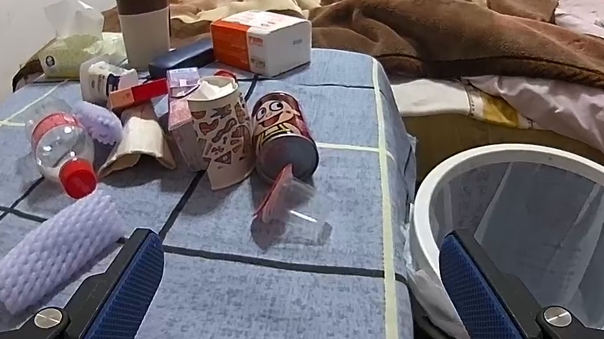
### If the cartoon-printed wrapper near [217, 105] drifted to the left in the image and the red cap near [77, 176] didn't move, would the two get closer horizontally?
Yes.

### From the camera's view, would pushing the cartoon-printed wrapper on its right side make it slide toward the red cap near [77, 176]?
Yes.

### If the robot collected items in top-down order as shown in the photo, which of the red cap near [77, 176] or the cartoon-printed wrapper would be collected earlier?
The cartoon-printed wrapper.

